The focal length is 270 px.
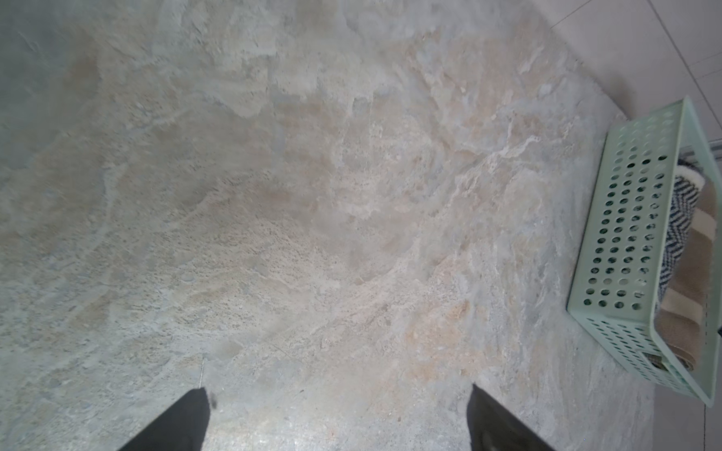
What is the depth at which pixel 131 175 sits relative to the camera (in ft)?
0.492

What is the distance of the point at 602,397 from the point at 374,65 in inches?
21.07

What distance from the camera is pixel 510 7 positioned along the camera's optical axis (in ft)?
1.175

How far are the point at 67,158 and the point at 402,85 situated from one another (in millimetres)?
247

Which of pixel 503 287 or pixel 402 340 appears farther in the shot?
pixel 503 287

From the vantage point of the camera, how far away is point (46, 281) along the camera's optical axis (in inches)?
5.00

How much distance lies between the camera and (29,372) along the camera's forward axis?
0.393ft

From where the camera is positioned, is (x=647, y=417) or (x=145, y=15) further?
(x=647, y=417)

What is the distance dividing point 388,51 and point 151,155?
0.208 metres

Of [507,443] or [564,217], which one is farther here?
[564,217]

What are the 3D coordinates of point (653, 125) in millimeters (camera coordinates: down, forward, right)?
(-137, 443, 427)

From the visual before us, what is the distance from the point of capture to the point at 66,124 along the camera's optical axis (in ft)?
0.451

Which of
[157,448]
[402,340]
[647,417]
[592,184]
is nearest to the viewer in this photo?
[157,448]

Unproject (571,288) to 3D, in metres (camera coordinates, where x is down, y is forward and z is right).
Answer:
(0.082, 0.395, 0.288)

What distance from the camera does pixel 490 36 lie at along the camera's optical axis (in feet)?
1.094

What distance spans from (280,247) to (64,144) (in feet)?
0.420

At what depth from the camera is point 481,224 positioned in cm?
30.5

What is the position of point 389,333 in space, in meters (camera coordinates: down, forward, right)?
(0.088, 0.234, 0.024)

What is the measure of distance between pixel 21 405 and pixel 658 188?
63.3 centimetres

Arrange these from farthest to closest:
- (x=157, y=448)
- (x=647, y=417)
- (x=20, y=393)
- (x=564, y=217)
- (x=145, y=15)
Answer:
(x=647, y=417)
(x=564, y=217)
(x=145, y=15)
(x=20, y=393)
(x=157, y=448)

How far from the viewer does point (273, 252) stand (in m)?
0.188

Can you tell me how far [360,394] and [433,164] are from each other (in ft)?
0.669

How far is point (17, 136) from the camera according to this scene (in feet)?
0.417
